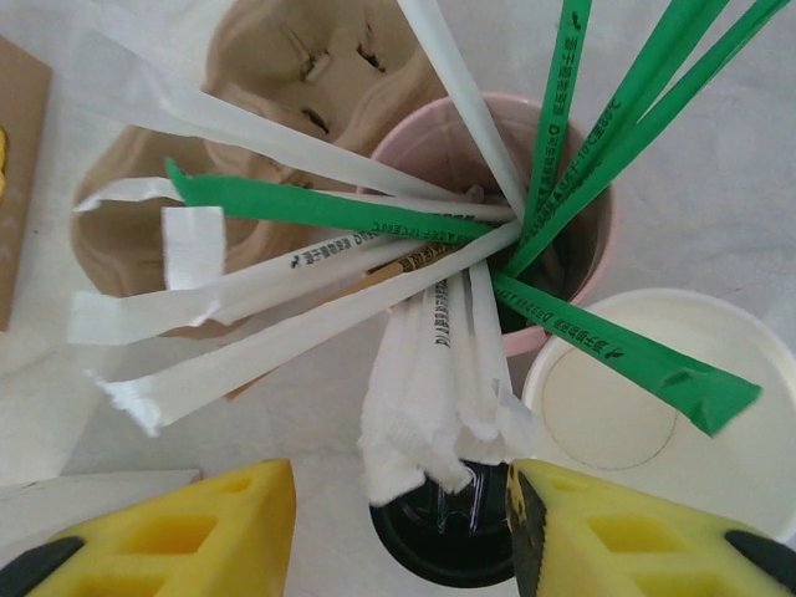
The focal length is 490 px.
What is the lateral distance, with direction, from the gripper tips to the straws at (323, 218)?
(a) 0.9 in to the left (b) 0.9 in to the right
(a)
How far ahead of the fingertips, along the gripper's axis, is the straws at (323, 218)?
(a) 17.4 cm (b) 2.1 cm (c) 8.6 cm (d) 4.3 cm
(c)
